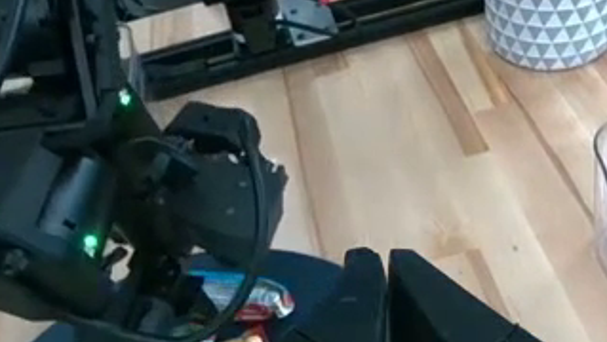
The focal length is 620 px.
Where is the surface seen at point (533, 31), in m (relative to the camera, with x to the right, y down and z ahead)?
(0.217, -0.132, 0.571)

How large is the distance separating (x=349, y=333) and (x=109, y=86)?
24.2cm

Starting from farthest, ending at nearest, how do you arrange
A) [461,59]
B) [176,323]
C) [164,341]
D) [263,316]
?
[461,59] > [263,316] > [176,323] > [164,341]

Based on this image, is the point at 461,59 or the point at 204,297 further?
the point at 461,59

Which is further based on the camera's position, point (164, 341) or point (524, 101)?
point (524, 101)

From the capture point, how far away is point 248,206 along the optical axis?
1.136 ft

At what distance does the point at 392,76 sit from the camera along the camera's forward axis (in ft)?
2.12

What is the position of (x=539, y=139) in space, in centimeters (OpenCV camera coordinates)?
(21.1, -2.8, 54.1)

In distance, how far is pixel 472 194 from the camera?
1.693ft

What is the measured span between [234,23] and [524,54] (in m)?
0.30

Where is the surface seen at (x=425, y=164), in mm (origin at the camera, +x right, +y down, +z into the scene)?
(110, -6, 552)

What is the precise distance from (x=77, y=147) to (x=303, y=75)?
416 millimetres

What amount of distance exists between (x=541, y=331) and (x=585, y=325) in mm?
30

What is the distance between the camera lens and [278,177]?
1.201ft

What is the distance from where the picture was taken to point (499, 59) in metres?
0.63

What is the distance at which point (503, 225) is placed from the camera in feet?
1.60

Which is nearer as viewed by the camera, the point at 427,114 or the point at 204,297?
the point at 204,297

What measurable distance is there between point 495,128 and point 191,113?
0.28m

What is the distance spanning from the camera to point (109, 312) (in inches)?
12.84

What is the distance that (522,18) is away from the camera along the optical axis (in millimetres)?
567

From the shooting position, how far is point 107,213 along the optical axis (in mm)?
297

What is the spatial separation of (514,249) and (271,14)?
1.186 ft

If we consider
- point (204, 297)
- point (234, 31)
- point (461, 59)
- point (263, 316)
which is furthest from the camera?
point (234, 31)
